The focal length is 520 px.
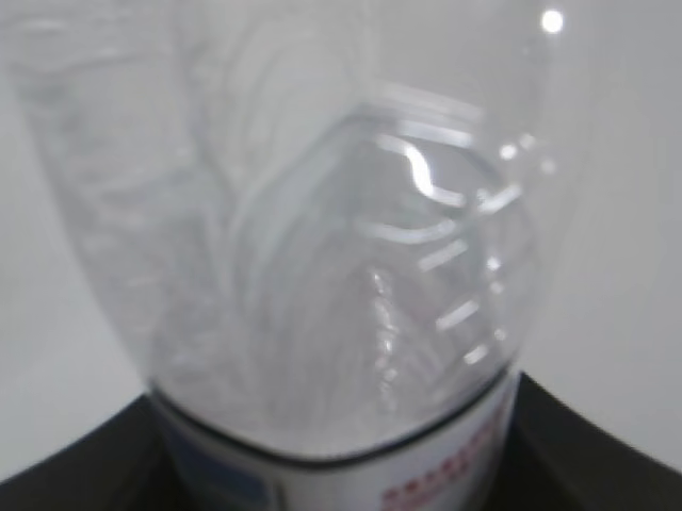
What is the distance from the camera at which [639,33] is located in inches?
13.02

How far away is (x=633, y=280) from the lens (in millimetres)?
289

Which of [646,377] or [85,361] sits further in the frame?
[85,361]

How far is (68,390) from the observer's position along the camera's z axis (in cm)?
36.8

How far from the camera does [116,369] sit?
37.6 cm

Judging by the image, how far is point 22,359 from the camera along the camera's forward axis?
32.7 cm

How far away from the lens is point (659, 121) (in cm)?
31.1

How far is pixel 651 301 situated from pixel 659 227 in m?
0.043

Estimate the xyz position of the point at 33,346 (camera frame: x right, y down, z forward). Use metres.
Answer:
(-0.197, 0.070, 0.335)

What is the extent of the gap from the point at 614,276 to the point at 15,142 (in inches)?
14.00

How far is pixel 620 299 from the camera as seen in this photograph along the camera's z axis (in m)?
0.288

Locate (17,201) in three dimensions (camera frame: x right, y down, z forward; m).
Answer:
(-0.197, -0.021, 0.318)

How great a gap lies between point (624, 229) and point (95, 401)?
35.7 cm

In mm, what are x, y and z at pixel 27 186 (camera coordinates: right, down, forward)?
(-195, -30, 325)

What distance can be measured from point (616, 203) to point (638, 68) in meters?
0.090

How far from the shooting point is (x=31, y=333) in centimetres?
33.4

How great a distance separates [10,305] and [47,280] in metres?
0.033

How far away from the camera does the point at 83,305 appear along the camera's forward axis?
0.381 metres

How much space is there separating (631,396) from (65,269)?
357 mm
